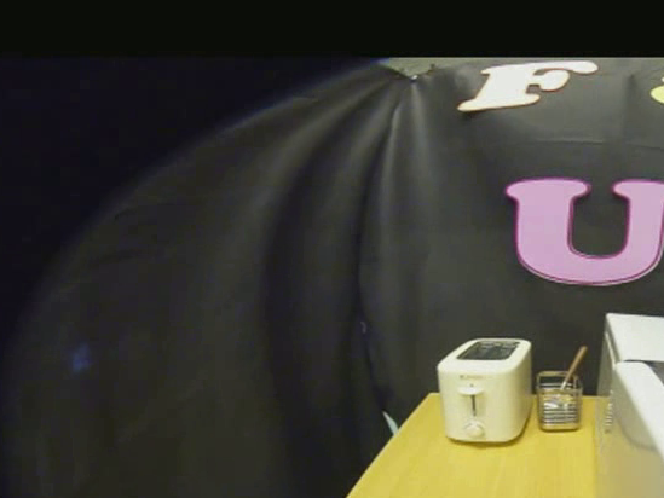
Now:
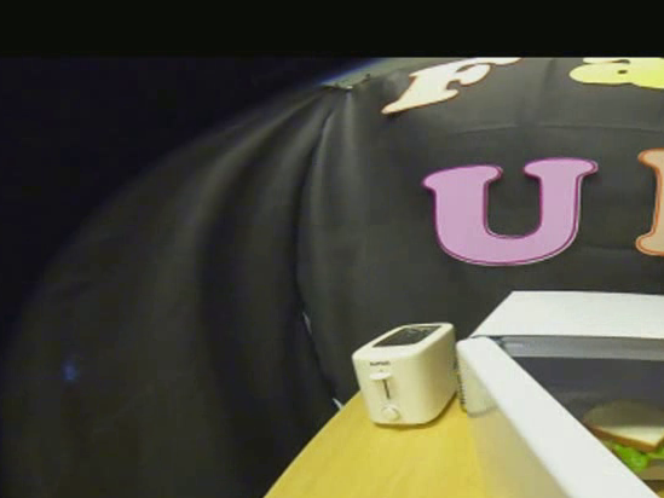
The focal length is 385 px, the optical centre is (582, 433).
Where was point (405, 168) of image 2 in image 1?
[484, 173]
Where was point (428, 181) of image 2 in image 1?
[512, 190]
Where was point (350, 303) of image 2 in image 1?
[417, 312]
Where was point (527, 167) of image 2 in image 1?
[617, 186]
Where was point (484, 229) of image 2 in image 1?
[567, 246]
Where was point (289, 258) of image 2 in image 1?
[352, 257]
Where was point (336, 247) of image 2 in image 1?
[405, 250]
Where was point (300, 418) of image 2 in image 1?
[353, 428]
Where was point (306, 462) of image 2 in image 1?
[379, 476]
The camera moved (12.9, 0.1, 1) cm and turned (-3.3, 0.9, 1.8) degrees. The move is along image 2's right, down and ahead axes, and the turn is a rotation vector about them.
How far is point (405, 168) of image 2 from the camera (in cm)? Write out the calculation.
Same point in image 1: (484, 173)
Lens distortion: too large to triangulate
Estimated depth ≈ 50.6 cm
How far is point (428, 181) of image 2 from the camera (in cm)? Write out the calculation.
Same point in image 1: (512, 190)
Lens distortion: too large to triangulate
Estimated depth ≈ 53.0 cm
